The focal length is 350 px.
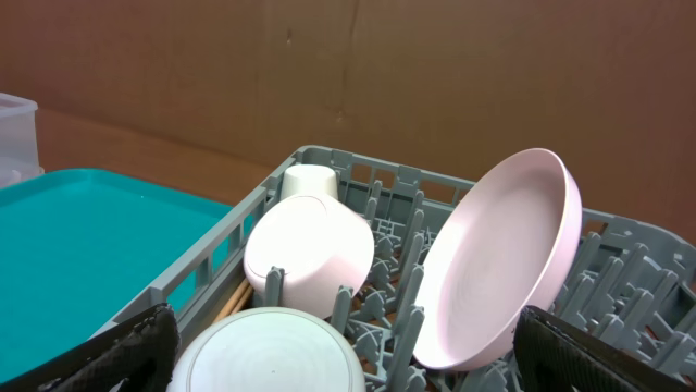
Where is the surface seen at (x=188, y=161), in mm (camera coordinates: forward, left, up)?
(615, 273, 57)

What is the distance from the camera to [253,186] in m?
0.574

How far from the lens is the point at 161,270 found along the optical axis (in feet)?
1.178

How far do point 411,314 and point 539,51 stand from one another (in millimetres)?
442

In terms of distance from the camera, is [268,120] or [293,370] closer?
[293,370]

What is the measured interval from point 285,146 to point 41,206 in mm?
356

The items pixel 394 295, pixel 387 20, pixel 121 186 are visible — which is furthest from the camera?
pixel 387 20

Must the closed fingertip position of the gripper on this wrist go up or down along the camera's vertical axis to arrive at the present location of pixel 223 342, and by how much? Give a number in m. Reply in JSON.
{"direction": "down", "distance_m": 0.046}

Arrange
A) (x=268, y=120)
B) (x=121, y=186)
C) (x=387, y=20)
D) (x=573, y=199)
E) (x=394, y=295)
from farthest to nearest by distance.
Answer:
1. (x=268, y=120)
2. (x=387, y=20)
3. (x=121, y=186)
4. (x=394, y=295)
5. (x=573, y=199)

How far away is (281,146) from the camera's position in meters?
0.647

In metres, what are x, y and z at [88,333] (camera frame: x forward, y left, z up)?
(0.280, 0.205, -0.111)

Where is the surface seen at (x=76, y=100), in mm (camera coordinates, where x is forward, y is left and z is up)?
(720, 553, 193)

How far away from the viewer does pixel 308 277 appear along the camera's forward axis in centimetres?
26.8

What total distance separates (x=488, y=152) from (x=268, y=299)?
0.441 meters

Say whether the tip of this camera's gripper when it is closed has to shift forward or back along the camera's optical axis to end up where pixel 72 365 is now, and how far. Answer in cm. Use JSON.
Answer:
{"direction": "back", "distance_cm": 3.3}

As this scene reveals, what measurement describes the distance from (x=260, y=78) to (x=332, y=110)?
137mm

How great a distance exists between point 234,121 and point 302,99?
0.143 metres

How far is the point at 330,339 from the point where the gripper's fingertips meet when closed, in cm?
12.3

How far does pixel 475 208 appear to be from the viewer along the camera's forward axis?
36.5 centimetres

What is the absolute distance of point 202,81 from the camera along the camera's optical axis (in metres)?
0.635

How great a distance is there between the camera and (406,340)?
25.6cm

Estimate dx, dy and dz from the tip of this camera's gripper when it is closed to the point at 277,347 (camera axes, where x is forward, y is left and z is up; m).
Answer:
(0.100, 0.037, -0.050)

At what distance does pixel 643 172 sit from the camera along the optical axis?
52.5 cm

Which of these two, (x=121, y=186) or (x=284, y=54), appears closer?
(x=121, y=186)

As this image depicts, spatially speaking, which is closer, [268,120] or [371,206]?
[371,206]

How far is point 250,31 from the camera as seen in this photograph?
0.580 metres

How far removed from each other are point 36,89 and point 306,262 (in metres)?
0.818
